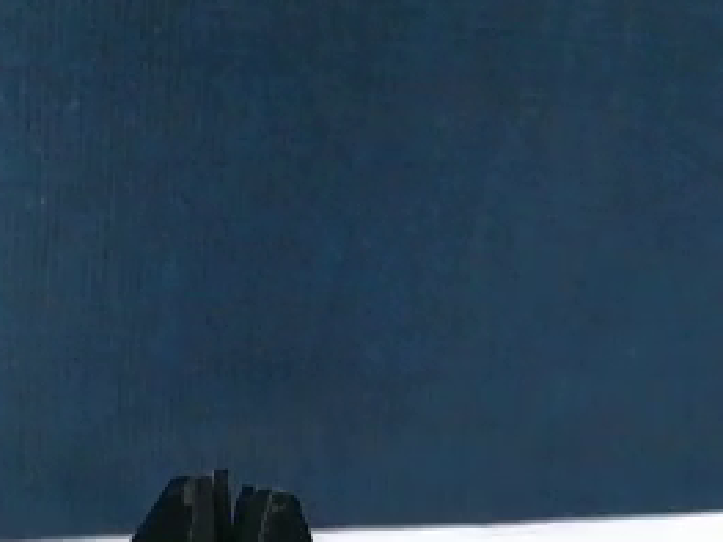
depth from camera for the surface at x=202, y=229
~24.1 centimetres.

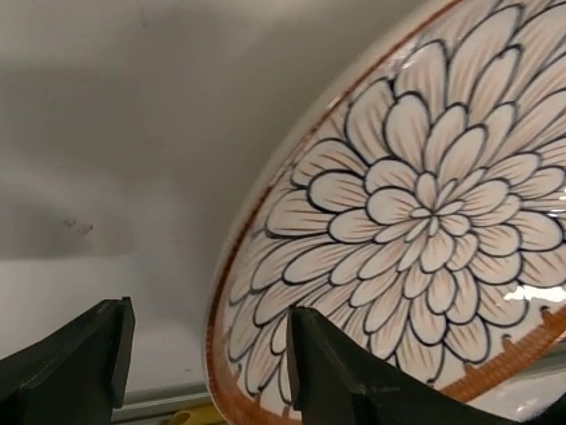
depth from camera for the surface at x=457, y=62
~16.3 centimetres.

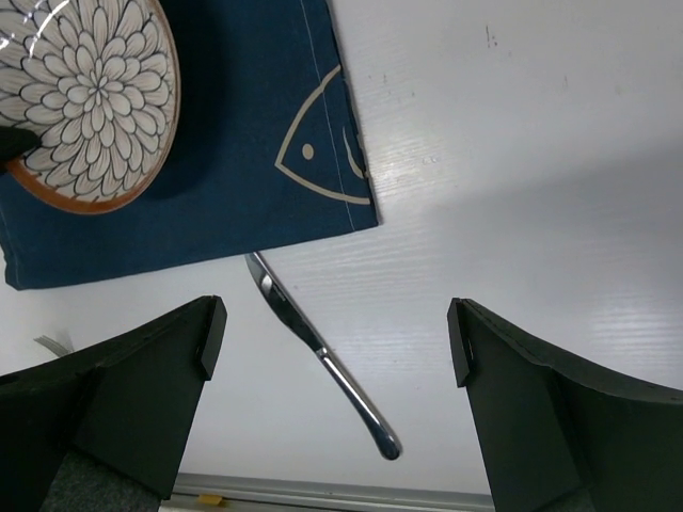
depth from camera for the surface at x=176, y=227
~38.4 centimetres.

